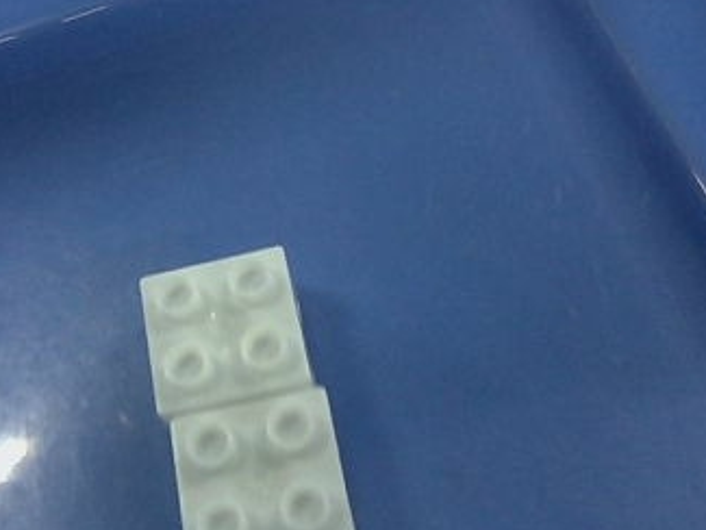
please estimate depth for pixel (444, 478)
approximately 21.1 cm
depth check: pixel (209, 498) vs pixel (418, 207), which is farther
pixel (418, 207)
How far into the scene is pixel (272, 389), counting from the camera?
approximately 20.3 cm
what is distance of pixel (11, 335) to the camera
approximately 23.3 cm
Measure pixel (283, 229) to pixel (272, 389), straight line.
approximately 5.0 cm
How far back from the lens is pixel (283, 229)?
approximately 24.0 cm
